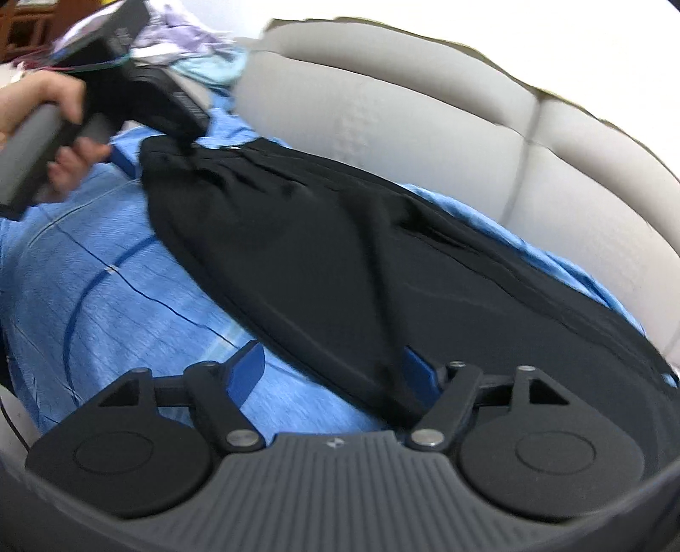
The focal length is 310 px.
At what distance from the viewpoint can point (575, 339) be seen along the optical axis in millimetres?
245

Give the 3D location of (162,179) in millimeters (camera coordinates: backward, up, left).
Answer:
(-266, 87, 167)

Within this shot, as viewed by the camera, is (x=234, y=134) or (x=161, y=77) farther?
(x=234, y=134)

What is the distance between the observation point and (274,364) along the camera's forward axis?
6.38 inches

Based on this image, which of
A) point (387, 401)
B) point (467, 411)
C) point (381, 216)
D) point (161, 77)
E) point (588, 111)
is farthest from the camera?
point (588, 111)

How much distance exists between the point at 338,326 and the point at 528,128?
2.051ft

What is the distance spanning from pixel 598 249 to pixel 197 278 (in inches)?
26.33

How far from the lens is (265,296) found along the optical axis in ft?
0.61

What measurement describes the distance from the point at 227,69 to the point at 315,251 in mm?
663

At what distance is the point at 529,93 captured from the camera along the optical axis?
0.51 m

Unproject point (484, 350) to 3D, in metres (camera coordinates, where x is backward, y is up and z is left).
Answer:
(-0.201, -0.057, -0.104)

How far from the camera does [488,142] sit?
1.726 ft

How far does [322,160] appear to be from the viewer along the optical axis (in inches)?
17.74

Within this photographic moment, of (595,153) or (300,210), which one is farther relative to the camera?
(595,153)

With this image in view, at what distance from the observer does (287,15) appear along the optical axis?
1.954 ft

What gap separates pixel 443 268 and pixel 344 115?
424mm

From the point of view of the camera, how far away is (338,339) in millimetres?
177

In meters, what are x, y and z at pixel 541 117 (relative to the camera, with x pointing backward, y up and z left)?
(-0.519, 0.325, -0.438)

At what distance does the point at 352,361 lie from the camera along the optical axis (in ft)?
0.55

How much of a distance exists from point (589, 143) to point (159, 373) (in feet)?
2.54

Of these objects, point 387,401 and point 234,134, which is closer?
point 387,401

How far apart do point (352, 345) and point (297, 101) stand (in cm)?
57.3

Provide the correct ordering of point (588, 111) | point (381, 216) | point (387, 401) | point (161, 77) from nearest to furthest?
point (387, 401), point (161, 77), point (381, 216), point (588, 111)
